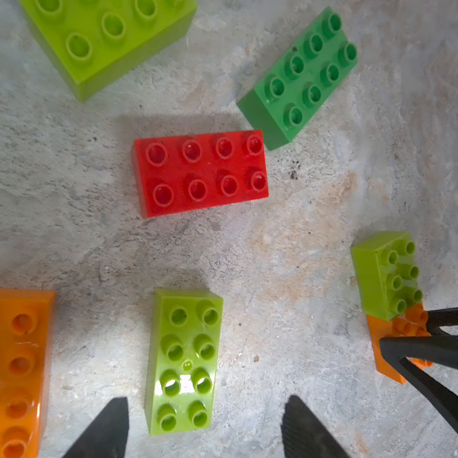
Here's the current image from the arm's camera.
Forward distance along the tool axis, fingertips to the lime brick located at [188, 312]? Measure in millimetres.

About 36 millimetres, forward only.

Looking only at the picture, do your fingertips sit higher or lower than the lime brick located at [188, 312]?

In the picture, the fingertips appear lower than the lime brick located at [188, 312].

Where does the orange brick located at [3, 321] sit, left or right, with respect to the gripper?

Should be left.

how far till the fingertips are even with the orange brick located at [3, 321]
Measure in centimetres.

1.8 centimetres ahead.

